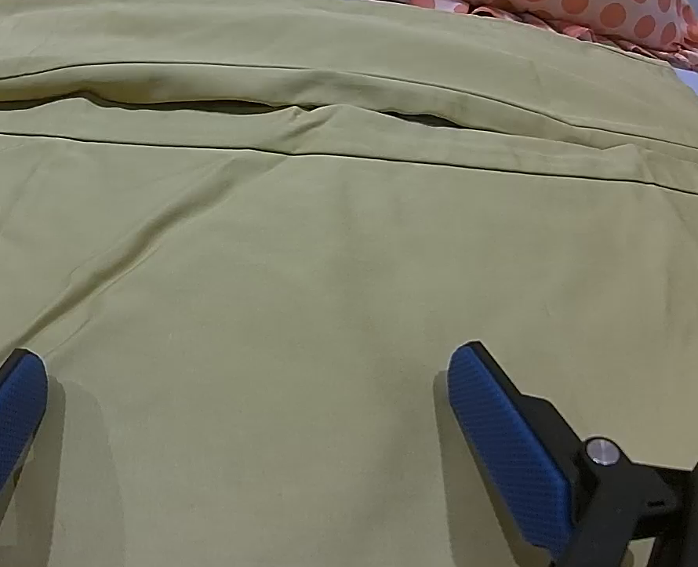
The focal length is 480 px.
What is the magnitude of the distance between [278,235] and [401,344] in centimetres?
5.3

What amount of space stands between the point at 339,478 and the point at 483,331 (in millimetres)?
60

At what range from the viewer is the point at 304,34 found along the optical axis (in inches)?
8.79

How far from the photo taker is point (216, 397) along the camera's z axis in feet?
0.37

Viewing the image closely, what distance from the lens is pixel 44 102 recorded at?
184 mm

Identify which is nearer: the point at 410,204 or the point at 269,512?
the point at 269,512

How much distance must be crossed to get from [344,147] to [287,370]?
0.330 ft

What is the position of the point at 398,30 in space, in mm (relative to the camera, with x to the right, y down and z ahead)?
(32, -135, 238)

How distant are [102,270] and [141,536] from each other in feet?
0.26

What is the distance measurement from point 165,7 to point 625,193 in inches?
11.86

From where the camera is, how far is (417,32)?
0.793 ft

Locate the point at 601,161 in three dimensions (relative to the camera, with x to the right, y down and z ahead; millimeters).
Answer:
(129, -54, 212)

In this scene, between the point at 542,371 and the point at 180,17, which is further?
the point at 180,17

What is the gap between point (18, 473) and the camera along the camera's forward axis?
0.288 ft

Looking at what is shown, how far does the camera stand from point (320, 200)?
0.545ft

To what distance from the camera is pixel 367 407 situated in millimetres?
118

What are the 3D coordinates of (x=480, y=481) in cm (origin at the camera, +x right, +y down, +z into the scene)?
(3.3, 4.8, 10.7)

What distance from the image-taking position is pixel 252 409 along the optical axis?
11.3 centimetres

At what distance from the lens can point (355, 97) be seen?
0.20 meters

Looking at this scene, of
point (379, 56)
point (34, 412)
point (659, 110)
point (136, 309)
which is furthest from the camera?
point (659, 110)

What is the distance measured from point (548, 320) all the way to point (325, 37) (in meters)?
0.17

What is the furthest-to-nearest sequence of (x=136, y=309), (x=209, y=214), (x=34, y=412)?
1. (x=209, y=214)
2. (x=136, y=309)
3. (x=34, y=412)
